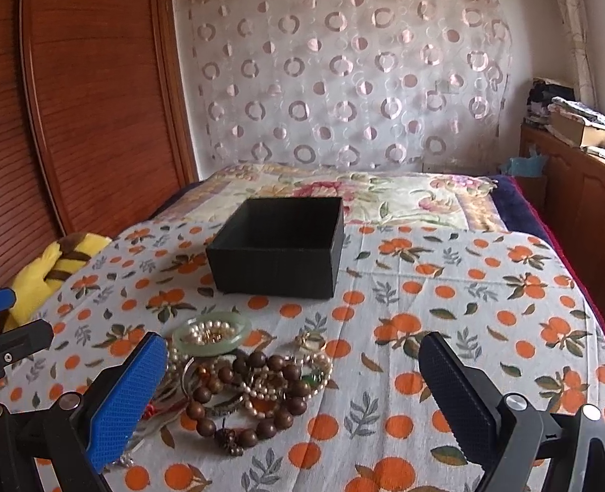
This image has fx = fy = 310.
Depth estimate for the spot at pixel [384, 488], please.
141 mm.
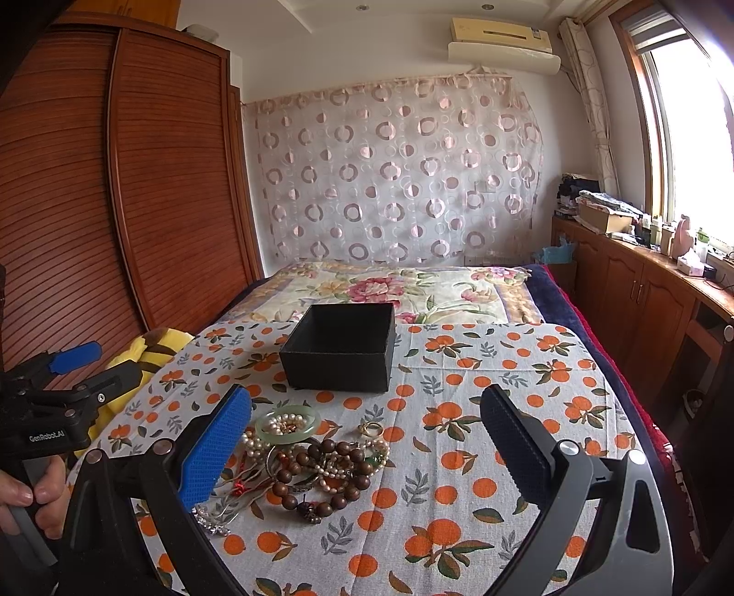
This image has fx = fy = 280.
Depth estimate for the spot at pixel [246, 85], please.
1733 mm.
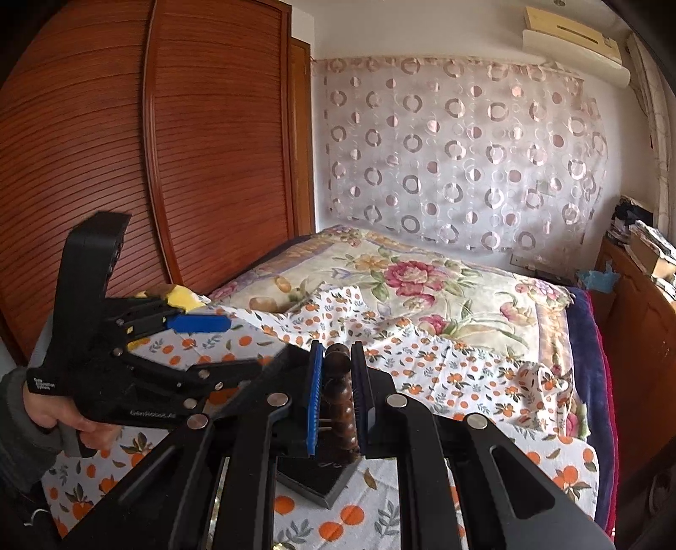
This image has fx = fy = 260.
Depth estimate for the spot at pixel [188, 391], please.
123 mm.
